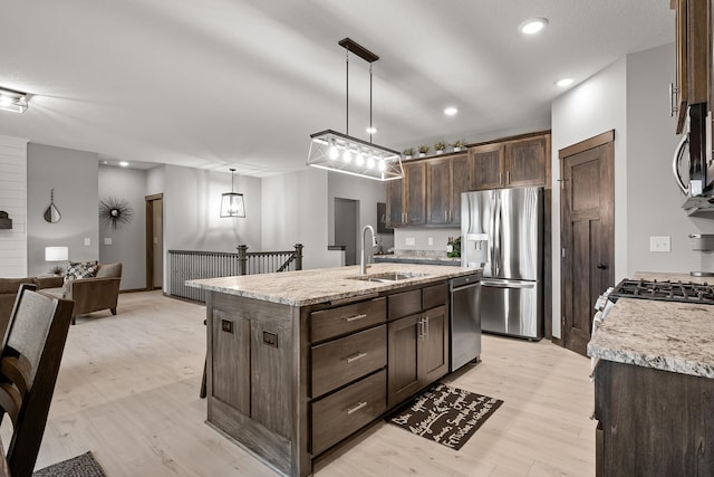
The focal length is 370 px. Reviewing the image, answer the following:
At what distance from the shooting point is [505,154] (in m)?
4.63

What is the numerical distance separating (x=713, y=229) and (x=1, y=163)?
328 inches

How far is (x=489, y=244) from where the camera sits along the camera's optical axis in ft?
14.9

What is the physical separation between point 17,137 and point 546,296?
766 cm

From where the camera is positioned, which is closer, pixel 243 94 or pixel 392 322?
pixel 392 322

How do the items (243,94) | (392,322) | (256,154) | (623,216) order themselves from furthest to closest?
(256,154)
(243,94)
(623,216)
(392,322)

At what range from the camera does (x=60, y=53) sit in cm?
301

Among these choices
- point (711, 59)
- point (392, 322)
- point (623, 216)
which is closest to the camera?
point (711, 59)

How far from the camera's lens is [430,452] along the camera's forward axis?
206 centimetres

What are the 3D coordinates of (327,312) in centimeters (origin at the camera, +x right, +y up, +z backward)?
(-15, -38, -194)

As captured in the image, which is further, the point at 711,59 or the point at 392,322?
the point at 392,322

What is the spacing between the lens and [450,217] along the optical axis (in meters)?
5.28

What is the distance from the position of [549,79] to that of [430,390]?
3.06 metres

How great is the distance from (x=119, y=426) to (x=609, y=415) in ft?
8.76

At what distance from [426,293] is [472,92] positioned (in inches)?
90.8

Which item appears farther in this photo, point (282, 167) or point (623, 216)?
point (282, 167)

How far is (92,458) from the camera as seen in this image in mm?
2004

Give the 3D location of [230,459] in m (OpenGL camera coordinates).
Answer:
(-0.68, -1.18, -2.00)

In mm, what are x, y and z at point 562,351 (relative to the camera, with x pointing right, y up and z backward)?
(2118, -1160, -3840)

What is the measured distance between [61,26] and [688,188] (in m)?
3.89

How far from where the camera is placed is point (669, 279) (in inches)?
93.7

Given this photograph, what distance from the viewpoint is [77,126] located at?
5.01 meters

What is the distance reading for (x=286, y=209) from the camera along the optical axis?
338 inches
